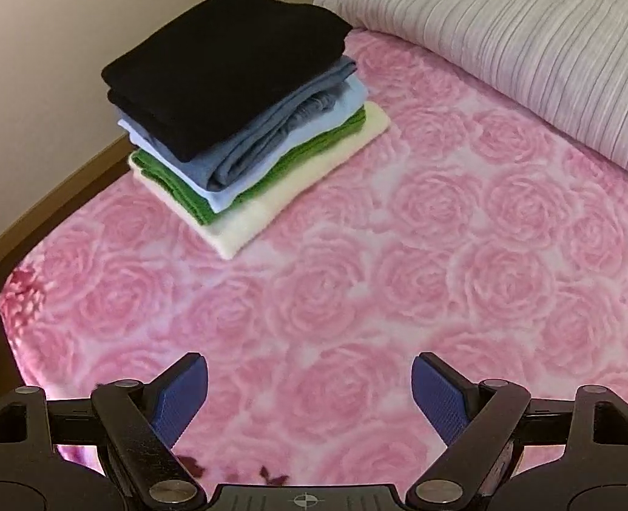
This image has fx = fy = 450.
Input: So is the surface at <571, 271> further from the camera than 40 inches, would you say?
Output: No.
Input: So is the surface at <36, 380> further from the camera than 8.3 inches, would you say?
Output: Yes.
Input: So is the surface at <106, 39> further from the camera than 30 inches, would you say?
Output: Yes.
